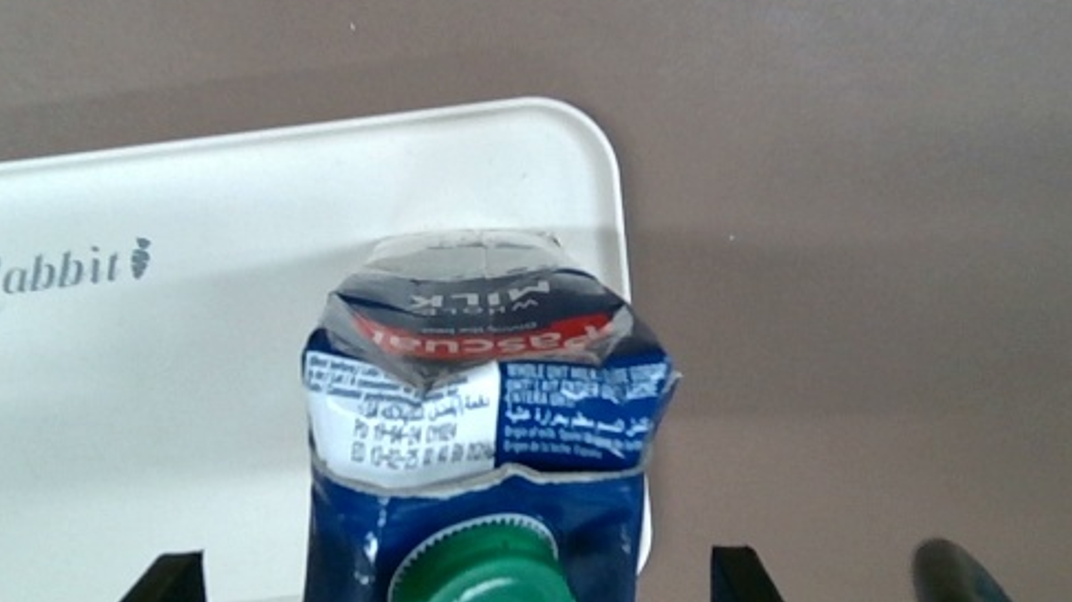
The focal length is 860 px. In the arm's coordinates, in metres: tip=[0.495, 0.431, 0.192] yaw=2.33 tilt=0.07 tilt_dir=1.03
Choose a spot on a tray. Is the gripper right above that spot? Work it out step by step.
Tray: pixel (80, 325)
Going straight down, the gripper lands at: (458, 563)
Gap right in the image ≈ -0.156 m
Gap up in the image ≈ 0.003 m
Image right, in the arm's axes = (cos(yaw), sin(yaw)) = (cos(2.33), sin(2.33)) = (-0.688, 0.725)
Image up, in the arm's axes = (-sin(yaw), cos(yaw)) = (-0.725, -0.688)
Move = gap right × image right + gap up × image up = -0.156 × (-0.688, 0.725) + 0.003 × (-0.725, -0.688) = (0.105, -0.115) m
Target = tip + move = (0.495, 0.431) + (0.105, -0.115) = (0.600, 0.316) m
Distance to move = √(0.105² + (-0.115)²) = 0.156 m
Lined up (within 0.02 m)? 0.156 ≥ 0.02, so no
